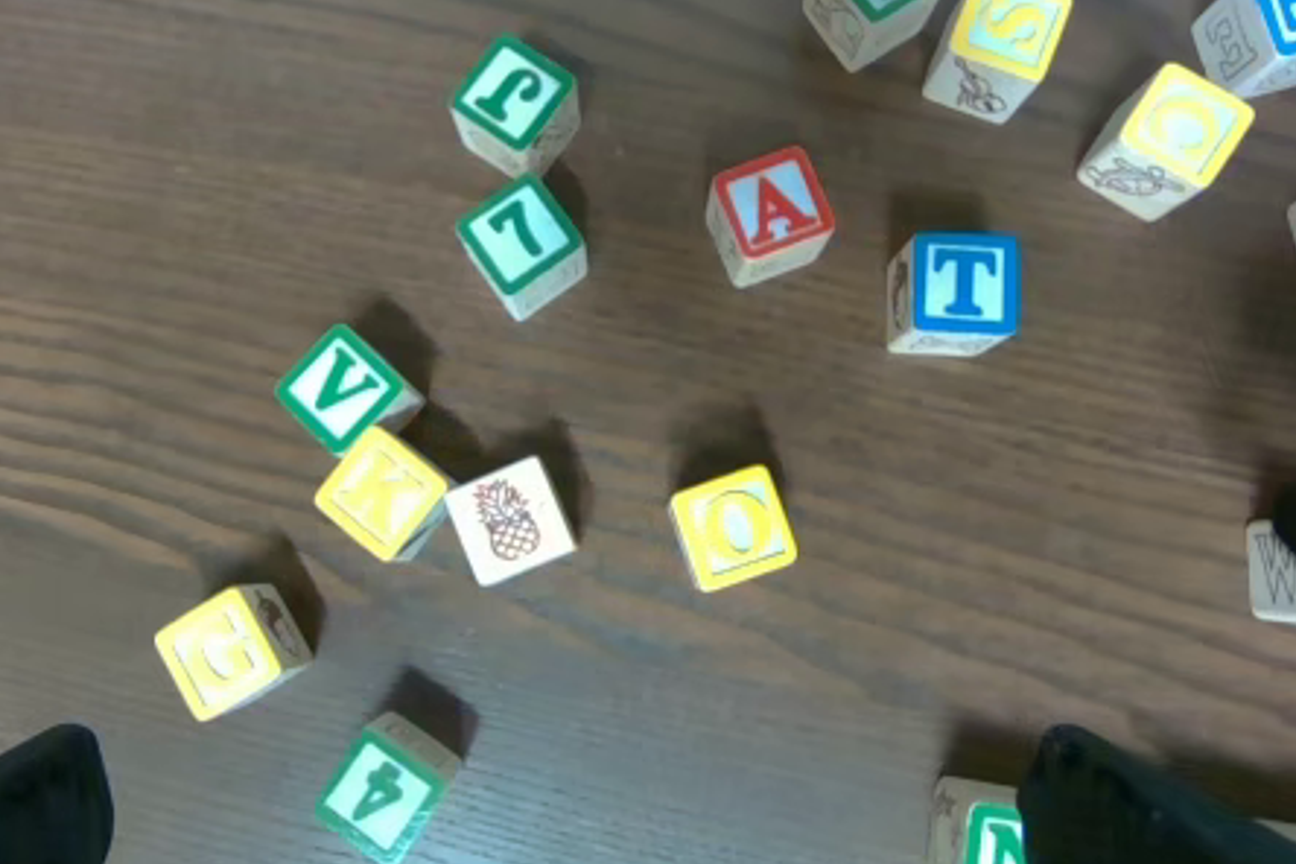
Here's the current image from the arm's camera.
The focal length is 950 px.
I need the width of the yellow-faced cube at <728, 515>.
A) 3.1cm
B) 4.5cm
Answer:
A) 3.1cm
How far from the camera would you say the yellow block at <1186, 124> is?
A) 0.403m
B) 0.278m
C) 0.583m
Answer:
B) 0.278m
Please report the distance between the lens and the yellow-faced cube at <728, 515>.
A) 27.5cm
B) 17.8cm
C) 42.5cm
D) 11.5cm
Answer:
A) 27.5cm
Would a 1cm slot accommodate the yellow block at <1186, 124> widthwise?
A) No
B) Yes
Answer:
A) No
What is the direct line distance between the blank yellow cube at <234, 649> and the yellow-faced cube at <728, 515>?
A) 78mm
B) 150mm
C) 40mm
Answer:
B) 150mm
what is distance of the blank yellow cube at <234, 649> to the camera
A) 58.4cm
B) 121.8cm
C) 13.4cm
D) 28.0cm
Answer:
D) 28.0cm
